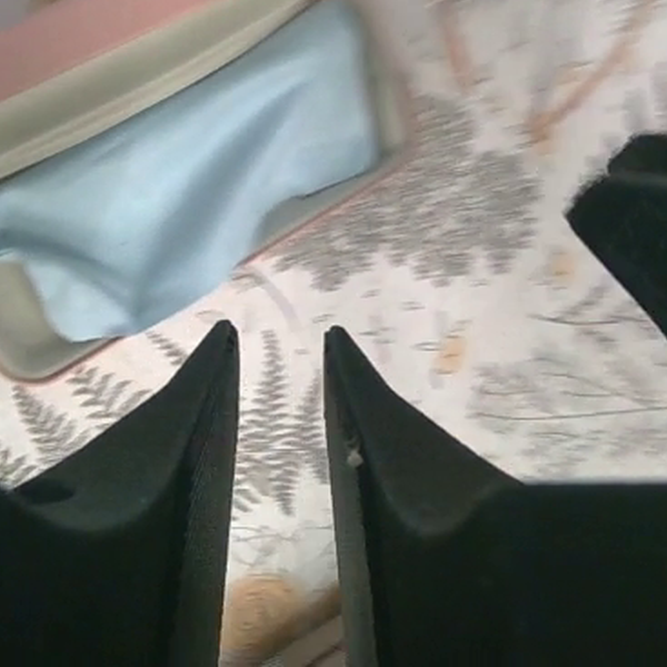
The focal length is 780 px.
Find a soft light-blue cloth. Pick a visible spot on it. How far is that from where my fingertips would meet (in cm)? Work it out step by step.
Where the fingertips would meet: at (283, 337), depth ~ 14.9 cm
Soft light-blue cloth: at (128, 222), depth ~ 25.4 cm
Ahead = object depth - fingertip depth = 25.4 - 14.9 = 10.5 cm
Right of the fingertips ~ -5.2 cm
Down from the fingertips ~ -2.4 cm
Total distance = sqrt(ahead**2 + right**2 + down**2) = sqrt(10.5**2 + (-5.2)**2 + (-2.4)**2) = 12.0 cm
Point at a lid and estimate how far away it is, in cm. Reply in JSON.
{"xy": [128, 40], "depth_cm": 17.1}
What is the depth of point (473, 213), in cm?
31.2
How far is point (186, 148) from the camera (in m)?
0.249
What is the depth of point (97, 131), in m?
0.237
